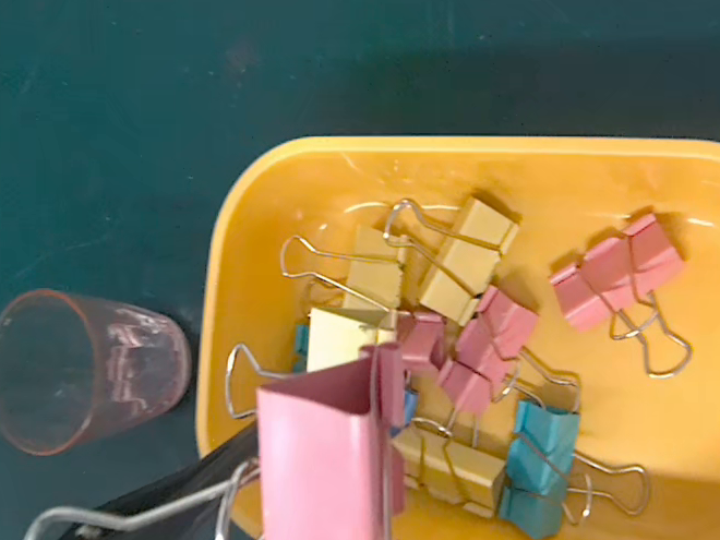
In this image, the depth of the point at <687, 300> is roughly 12.1 in.
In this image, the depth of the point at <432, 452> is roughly 13.2 in.
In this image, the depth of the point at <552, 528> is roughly 12.3 in.
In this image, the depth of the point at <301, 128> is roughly 15.5 in.
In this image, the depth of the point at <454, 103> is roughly 14.2 in.
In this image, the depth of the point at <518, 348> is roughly 12.9 in.
